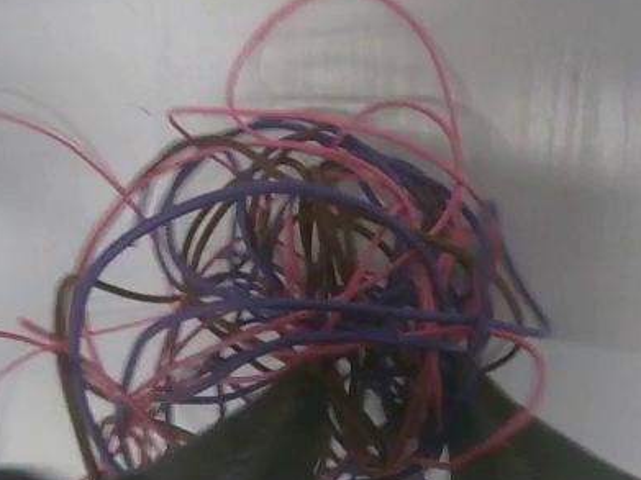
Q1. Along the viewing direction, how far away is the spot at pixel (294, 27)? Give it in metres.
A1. 0.17m from the camera.

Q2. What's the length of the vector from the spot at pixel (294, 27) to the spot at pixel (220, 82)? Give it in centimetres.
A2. About 3cm, straight-line.

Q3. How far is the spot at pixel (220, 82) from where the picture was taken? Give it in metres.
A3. The camera is 0.19m from the spot at pixel (220, 82).

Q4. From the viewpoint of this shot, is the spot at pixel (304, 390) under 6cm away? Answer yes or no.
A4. no

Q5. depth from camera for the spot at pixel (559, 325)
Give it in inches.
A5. 6in from the camera.

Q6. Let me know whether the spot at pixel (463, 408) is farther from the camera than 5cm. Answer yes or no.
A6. yes

